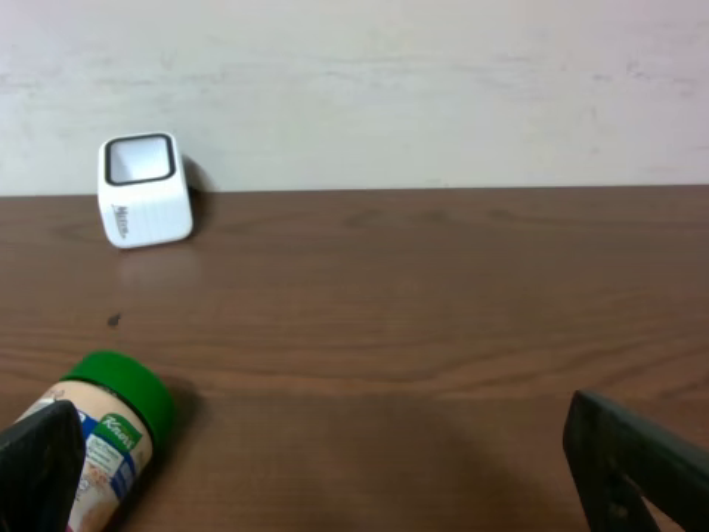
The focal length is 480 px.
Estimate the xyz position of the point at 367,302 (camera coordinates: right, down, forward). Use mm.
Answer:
(10, 30, 403)

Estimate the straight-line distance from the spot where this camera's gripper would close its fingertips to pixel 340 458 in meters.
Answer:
0.196

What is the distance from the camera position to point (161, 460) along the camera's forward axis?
271 millimetres

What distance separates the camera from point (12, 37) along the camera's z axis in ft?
1.654

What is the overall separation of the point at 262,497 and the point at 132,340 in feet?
0.578

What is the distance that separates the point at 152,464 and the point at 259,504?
6.9 cm

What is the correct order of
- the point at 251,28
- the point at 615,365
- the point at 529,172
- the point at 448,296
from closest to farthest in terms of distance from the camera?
1. the point at 615,365
2. the point at 448,296
3. the point at 251,28
4. the point at 529,172

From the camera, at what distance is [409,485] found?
262 mm

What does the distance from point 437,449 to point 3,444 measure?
9.73 inches

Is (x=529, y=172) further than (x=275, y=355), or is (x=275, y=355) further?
(x=529, y=172)

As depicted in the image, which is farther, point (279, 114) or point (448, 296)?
point (279, 114)

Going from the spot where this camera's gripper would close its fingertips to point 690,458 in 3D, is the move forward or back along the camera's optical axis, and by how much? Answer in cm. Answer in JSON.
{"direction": "back", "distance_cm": 2.4}

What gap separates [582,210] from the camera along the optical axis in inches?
21.55

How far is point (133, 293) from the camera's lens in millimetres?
413

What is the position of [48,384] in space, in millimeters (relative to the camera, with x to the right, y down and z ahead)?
(-215, 84, 317)

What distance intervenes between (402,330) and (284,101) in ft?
1.042

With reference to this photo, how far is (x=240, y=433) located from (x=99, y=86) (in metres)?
0.457

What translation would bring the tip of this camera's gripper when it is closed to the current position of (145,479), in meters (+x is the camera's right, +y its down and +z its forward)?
(-0.109, 0.086, 0.165)

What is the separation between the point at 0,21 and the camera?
1.628 feet

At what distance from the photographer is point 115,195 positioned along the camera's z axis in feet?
1.485

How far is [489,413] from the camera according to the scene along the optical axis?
0.304 m

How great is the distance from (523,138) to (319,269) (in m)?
0.301

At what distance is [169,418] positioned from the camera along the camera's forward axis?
0.854 feet

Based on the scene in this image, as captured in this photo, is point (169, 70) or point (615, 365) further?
point (169, 70)

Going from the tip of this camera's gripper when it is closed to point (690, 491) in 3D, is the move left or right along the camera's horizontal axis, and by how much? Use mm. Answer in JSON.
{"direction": "right", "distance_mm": 53}

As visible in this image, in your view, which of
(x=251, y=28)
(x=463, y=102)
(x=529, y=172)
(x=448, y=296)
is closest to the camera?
(x=448, y=296)

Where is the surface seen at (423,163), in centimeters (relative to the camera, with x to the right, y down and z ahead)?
(8.2, -12.4, 58.6)
